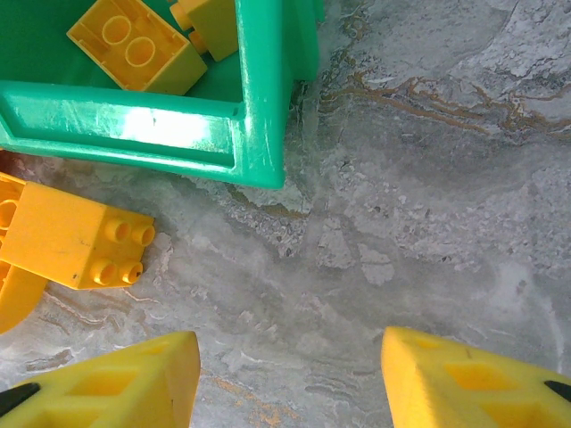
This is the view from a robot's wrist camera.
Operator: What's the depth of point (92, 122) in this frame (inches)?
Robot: 4.7 inches
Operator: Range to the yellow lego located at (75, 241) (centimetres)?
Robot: 12.4 centimetres
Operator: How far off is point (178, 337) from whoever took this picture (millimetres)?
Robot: 85 millimetres
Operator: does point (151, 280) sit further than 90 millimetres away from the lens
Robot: yes
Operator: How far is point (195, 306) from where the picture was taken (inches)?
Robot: 5.7 inches
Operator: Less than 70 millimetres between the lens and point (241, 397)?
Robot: no
